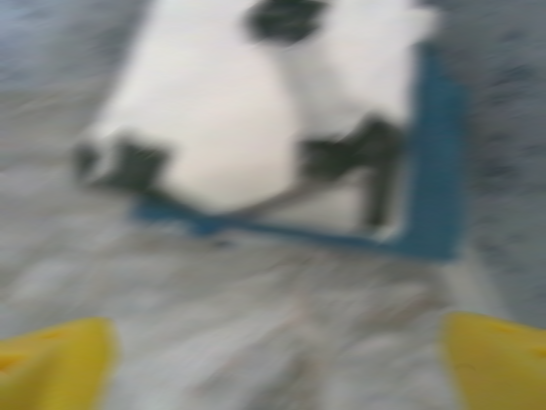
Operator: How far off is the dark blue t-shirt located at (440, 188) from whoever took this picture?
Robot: 22.0 centimeters.
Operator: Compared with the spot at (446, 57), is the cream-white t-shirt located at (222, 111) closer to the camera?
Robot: Yes.
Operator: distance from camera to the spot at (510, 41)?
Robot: 27.0 centimeters.
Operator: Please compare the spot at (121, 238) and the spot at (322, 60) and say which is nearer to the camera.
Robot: The spot at (322, 60).
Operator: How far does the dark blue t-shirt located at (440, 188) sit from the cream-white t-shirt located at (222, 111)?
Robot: 15.4 centimeters.
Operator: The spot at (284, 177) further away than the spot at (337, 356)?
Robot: No.
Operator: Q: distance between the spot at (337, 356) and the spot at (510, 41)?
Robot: 29.5 centimeters.
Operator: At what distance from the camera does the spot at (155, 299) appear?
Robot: 28.9 centimeters.
